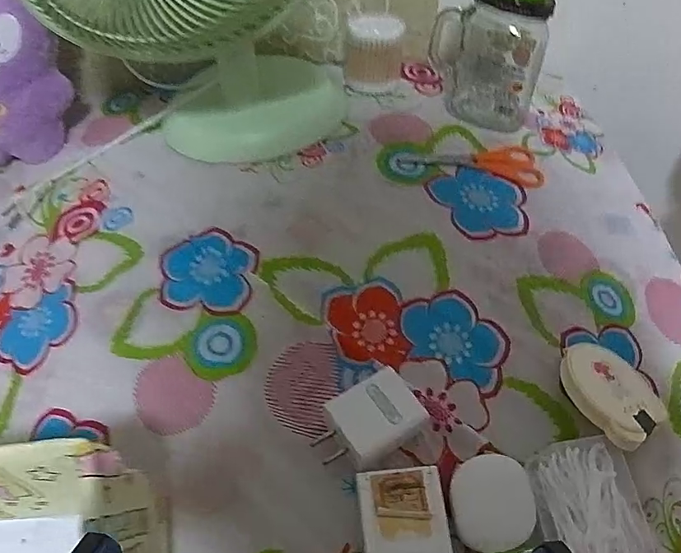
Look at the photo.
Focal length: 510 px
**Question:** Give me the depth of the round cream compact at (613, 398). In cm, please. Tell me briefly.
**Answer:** About 27.1 cm.

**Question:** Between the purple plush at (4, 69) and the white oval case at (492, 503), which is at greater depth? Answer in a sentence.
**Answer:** The purple plush is more distant.

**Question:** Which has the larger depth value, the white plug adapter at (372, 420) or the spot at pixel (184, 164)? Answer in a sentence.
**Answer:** The spot at pixel (184, 164) is deeper.

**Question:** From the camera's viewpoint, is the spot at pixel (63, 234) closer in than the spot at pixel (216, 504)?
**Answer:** No.

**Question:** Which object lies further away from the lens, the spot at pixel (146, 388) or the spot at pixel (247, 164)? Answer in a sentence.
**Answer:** The spot at pixel (247, 164) is the farther one.

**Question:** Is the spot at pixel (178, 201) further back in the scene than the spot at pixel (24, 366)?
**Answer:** Yes.

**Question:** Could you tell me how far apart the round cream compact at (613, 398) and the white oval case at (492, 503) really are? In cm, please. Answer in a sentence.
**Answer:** I'd say 10.4 cm.

